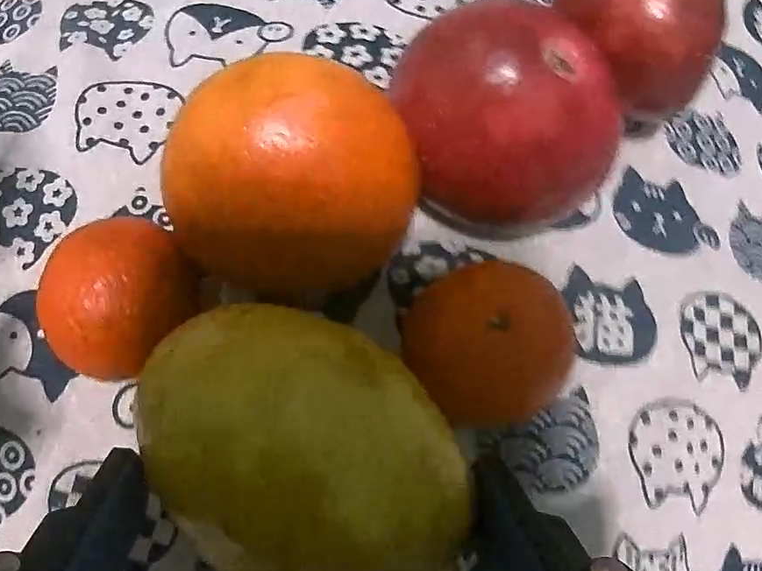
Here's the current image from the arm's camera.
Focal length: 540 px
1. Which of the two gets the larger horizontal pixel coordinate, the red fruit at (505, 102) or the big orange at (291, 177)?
the red fruit
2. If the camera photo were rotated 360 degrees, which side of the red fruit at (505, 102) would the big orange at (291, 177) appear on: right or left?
left
